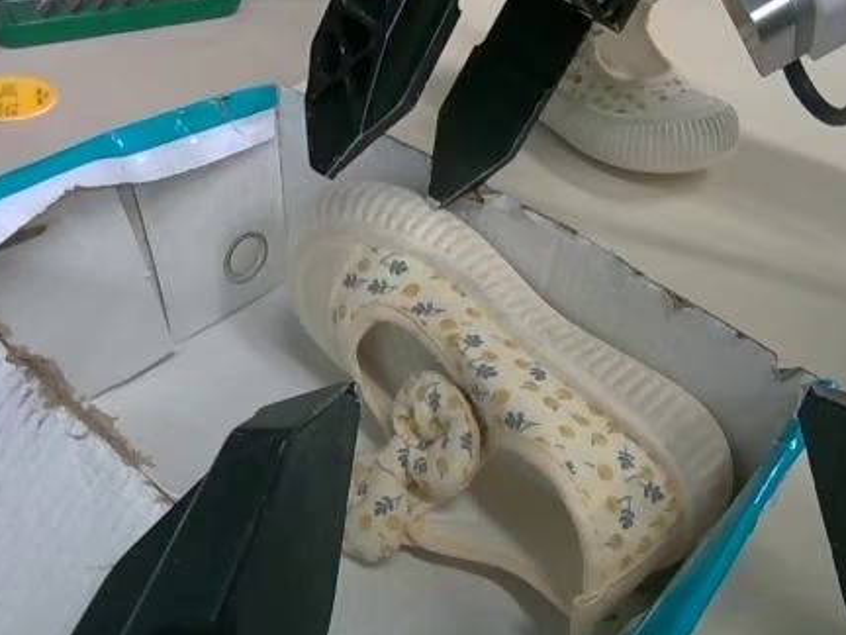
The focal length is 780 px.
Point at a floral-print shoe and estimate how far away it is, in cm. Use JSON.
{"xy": [543, 459], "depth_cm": 20.6}
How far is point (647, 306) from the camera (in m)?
0.226
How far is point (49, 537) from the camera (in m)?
0.153
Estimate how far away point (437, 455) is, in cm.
22.9
